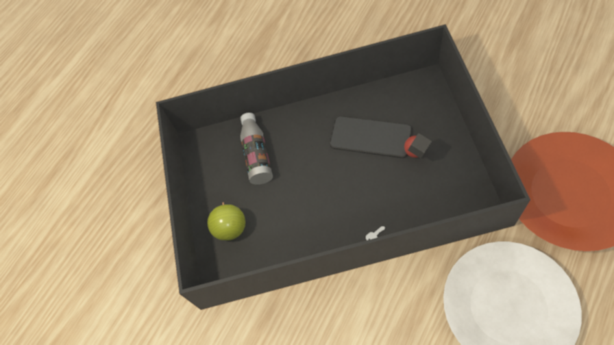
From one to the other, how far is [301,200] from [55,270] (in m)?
0.506

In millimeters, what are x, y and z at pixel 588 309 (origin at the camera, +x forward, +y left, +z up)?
(907, -478, -233)

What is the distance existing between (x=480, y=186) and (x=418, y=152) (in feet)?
0.462

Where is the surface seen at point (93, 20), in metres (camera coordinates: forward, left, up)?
(1.363, 0.544, 0.389)

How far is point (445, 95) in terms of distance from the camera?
1130 millimetres

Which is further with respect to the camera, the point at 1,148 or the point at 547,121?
the point at 1,148

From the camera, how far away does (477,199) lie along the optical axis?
101.7cm

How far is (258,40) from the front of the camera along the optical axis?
126.5 centimetres

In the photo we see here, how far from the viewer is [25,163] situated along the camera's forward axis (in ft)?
3.896

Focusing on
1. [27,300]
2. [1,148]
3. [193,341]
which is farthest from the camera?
[1,148]

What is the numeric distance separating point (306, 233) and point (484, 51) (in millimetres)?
564

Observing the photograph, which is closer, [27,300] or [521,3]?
[27,300]

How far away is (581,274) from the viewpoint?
0.934 metres

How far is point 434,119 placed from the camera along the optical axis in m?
1.107

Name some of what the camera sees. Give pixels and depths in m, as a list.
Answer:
- plate [569,189]: 1.002 m
- bottle [255,150]: 1.070 m
- block [419,145]: 1.003 m

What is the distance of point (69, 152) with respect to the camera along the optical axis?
1.186 meters

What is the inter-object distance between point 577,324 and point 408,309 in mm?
274

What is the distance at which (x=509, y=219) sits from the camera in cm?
94.6
